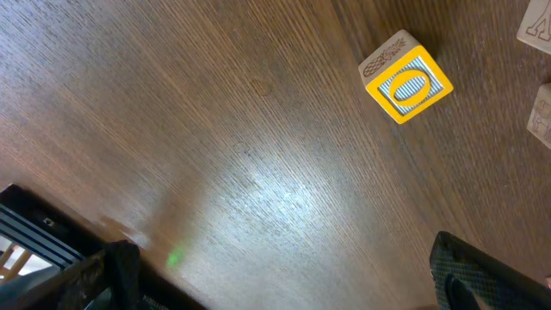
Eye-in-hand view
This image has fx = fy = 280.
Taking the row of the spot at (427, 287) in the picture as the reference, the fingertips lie above it.
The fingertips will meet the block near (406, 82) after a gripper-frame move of 0.063 m to the right, 0.045 m up and 0.064 m forward.
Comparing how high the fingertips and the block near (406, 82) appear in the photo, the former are lower.
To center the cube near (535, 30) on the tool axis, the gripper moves 0.122 m to the right and 0.068 m up.
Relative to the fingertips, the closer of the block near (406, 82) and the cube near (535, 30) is the block.
